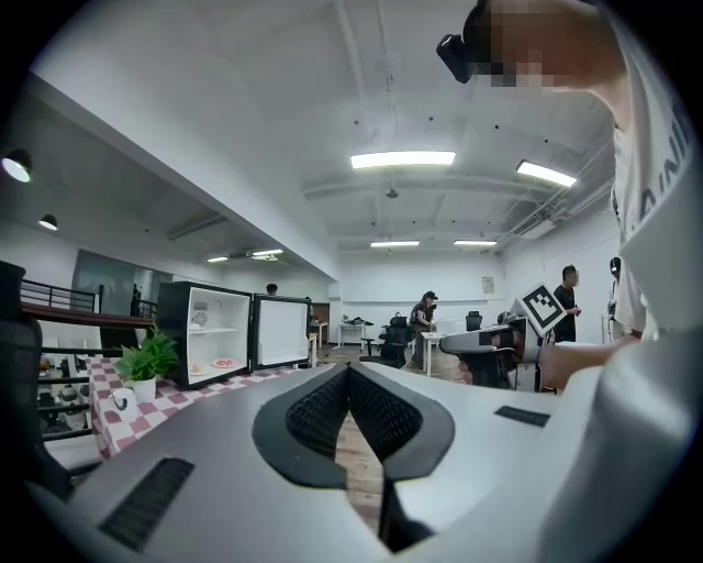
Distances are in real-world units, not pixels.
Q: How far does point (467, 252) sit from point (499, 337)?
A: around 6067 mm
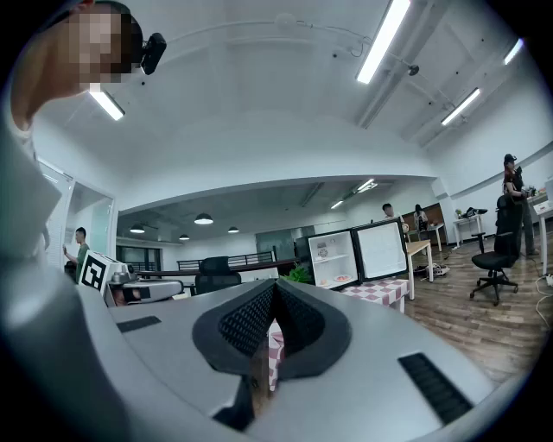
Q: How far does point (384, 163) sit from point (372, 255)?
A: around 2422 mm
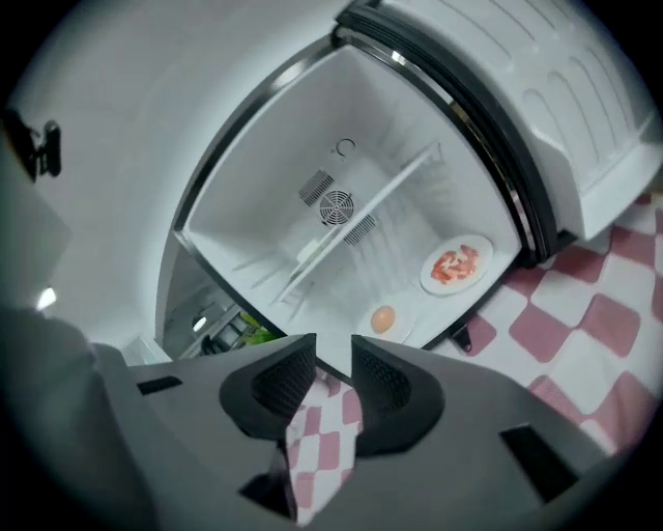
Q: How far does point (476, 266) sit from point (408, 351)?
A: around 253 mm
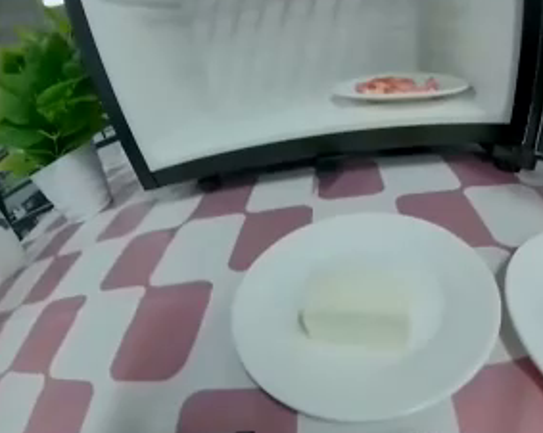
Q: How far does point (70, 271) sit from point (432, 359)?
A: around 372 mm
